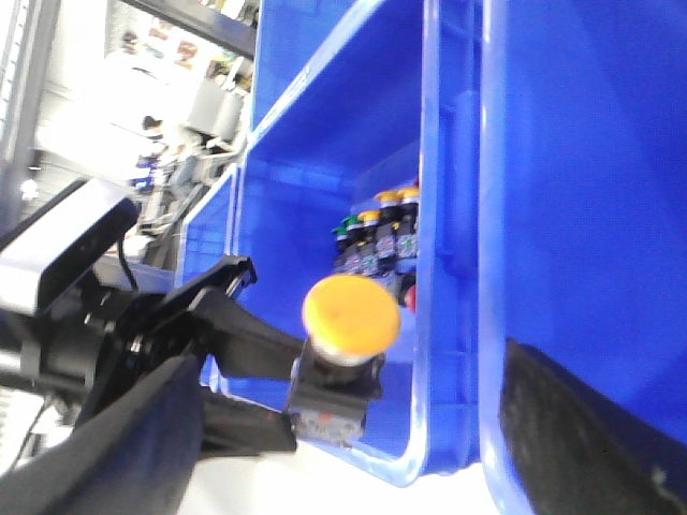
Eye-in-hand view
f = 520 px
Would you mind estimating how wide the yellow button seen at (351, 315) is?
I'd estimate 1.4 in.
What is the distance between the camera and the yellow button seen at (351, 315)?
Approximately 7.4 in.
